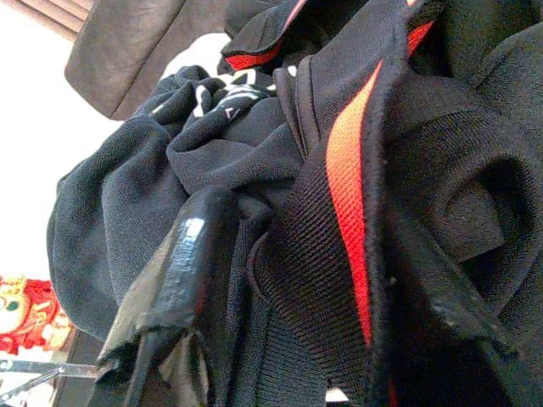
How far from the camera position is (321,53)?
13.3cm

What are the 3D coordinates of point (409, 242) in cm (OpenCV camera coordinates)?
(2.8, 0.8, 7.0)

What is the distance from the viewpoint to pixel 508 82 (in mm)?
99

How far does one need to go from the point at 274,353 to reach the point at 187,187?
6.8 cm

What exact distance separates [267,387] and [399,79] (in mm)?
86

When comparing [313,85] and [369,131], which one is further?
[313,85]

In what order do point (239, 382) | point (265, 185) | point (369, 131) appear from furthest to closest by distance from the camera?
1. point (265, 185)
2. point (239, 382)
3. point (369, 131)

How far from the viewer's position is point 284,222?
0.284ft

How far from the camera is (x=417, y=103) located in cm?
9.4

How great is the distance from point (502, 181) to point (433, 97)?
0.029 m

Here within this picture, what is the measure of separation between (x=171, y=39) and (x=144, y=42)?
0.084 m

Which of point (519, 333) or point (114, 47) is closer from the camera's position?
point (519, 333)

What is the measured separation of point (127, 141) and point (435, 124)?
12.2 centimetres

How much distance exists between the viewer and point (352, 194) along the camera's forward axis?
0.226 feet

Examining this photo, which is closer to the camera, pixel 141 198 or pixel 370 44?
pixel 370 44

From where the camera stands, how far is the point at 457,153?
87mm

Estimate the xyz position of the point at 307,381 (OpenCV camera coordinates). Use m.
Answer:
(0.010, 0.048, 0.093)

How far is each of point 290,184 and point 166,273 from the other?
0.067 m

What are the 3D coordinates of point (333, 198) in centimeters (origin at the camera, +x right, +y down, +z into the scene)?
(1.3, -0.1, 7.2)

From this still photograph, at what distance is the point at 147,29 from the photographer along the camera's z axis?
3.027 ft

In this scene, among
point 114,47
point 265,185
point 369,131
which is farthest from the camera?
point 114,47

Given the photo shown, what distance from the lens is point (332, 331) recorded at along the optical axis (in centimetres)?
7.4

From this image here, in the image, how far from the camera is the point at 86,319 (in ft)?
0.441
